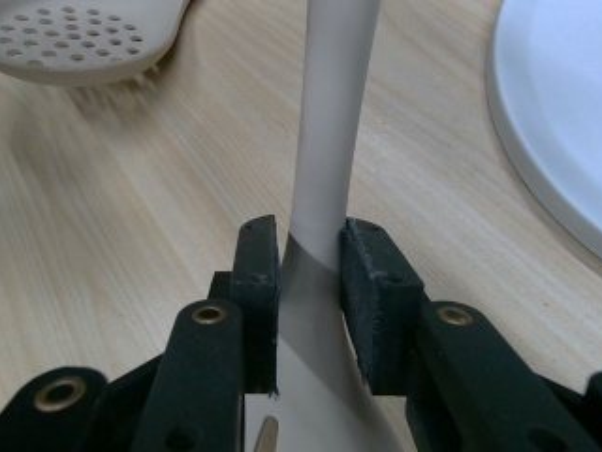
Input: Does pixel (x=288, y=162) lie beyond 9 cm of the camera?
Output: Yes
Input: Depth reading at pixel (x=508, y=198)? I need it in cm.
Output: Its depth is about 15.7 cm.
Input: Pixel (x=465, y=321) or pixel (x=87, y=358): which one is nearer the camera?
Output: Pixel (x=465, y=321) is closest.
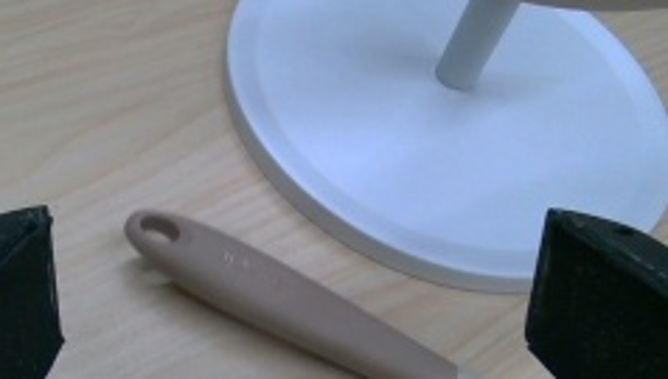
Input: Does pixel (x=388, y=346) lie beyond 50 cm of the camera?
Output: No
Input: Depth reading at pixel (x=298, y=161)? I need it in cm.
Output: Its depth is about 24.0 cm.
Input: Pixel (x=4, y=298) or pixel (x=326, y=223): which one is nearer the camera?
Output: Pixel (x=4, y=298) is closest.
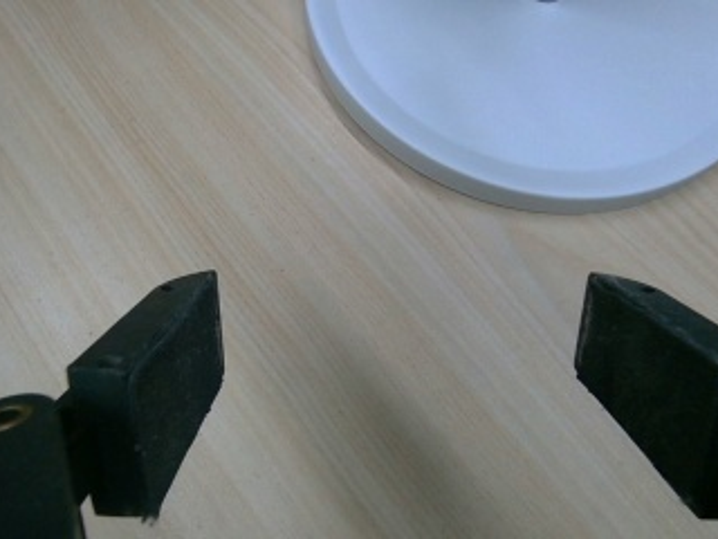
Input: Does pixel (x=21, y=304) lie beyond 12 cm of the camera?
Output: Yes
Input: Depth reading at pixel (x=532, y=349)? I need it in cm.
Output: Its depth is about 17.5 cm.
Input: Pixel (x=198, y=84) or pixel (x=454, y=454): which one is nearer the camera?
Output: Pixel (x=454, y=454) is closest.
